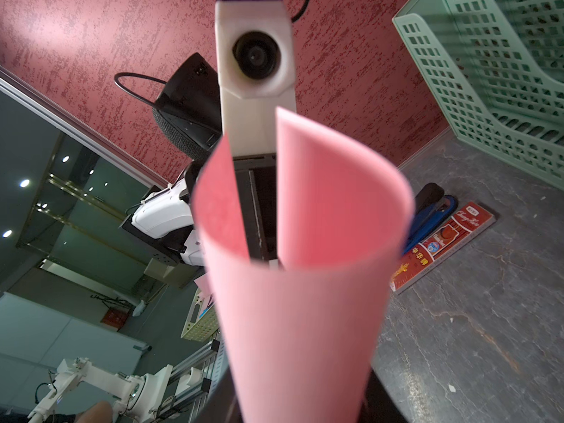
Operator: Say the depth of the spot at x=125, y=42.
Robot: approx. 53.9 cm
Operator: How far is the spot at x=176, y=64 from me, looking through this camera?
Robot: approx. 55.7 cm
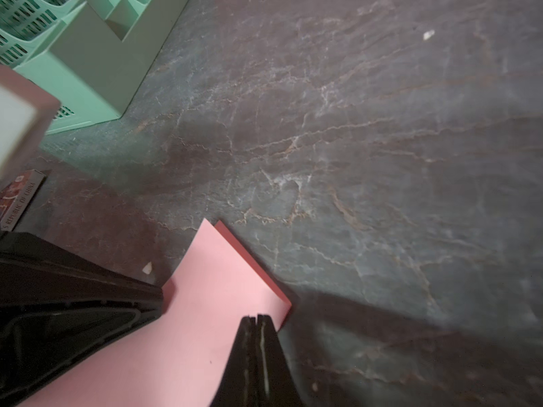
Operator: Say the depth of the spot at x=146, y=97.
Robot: approx. 28.1 cm
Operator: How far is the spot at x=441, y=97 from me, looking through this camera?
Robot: approx. 13.5 cm
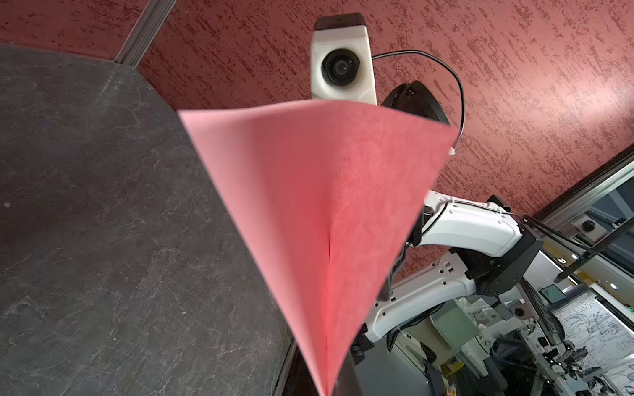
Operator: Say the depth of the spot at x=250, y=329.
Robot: approx. 50.9 cm
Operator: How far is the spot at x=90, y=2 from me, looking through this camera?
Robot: approx. 59.5 cm
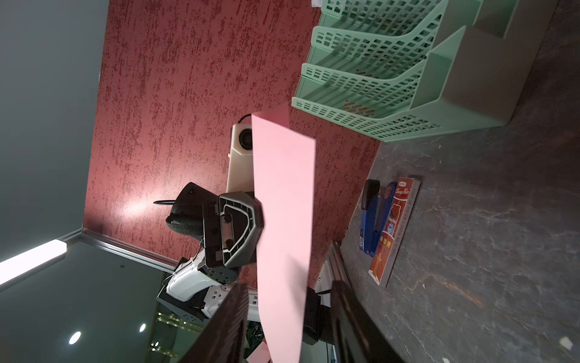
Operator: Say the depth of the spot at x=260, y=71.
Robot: approx. 65.9 cm
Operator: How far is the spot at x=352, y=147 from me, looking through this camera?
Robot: approx. 69.0 cm
